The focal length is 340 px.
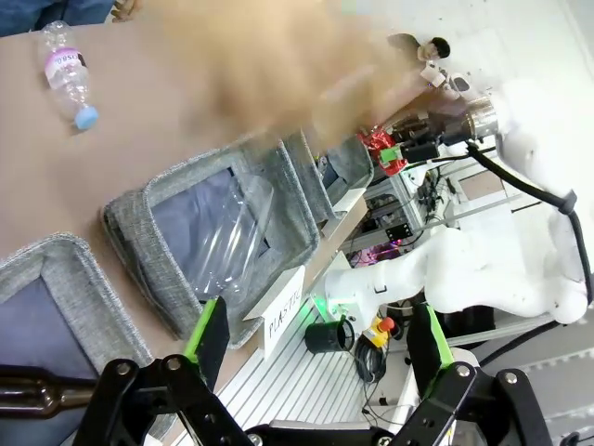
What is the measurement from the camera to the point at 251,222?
22.83 inches

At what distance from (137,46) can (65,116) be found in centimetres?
20.5

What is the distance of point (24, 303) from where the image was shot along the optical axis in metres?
0.272

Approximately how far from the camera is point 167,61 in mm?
526

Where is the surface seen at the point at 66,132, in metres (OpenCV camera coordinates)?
(-0.305, -0.126, 0.360)

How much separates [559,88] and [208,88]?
2902 mm

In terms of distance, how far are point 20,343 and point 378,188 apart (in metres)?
1.825

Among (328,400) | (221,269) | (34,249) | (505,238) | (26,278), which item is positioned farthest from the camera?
(505,238)

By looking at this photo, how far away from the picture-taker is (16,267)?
0.739ft

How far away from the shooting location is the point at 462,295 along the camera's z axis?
681 mm

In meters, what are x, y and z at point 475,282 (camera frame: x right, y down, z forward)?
(0.396, 0.120, 0.668)

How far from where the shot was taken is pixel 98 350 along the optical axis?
1.027 feet

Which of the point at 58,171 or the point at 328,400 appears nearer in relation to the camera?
the point at 58,171

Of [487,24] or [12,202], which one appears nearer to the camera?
[12,202]

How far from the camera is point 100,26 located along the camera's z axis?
42.2 cm

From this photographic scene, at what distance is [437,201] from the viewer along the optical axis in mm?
2158

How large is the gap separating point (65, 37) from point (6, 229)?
0.270 meters

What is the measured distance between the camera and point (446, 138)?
55.3 cm

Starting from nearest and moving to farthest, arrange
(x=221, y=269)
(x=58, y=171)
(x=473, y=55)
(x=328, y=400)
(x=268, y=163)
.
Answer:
(x=58, y=171) → (x=221, y=269) → (x=268, y=163) → (x=328, y=400) → (x=473, y=55)

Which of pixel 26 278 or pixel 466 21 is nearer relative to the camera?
pixel 26 278

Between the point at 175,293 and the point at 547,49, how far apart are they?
10.293 feet

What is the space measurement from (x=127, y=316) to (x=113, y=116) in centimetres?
30.1

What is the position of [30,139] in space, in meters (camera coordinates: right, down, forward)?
(-0.333, -0.110, 0.316)
